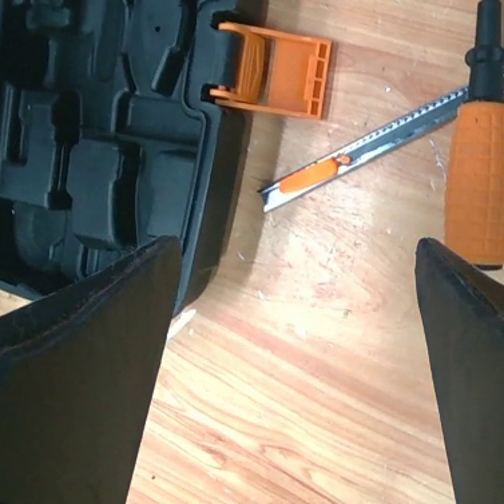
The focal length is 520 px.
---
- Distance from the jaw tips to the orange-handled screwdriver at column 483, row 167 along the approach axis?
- 4.8 centimeters
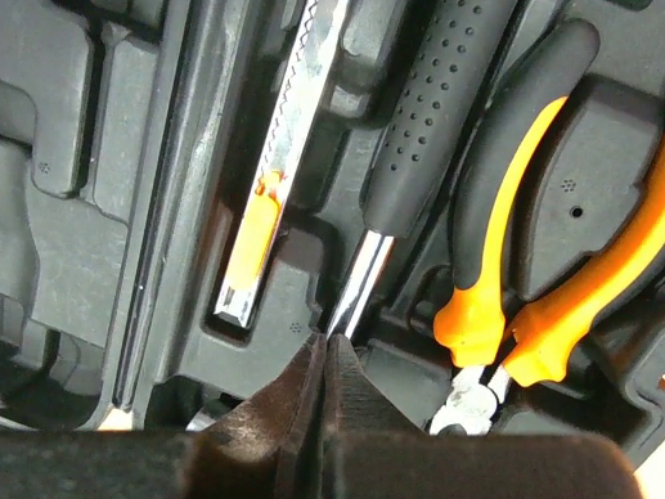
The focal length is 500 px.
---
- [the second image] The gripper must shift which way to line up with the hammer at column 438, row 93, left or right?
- right
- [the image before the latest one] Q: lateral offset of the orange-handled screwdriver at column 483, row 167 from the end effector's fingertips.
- 6.8 centimeters right
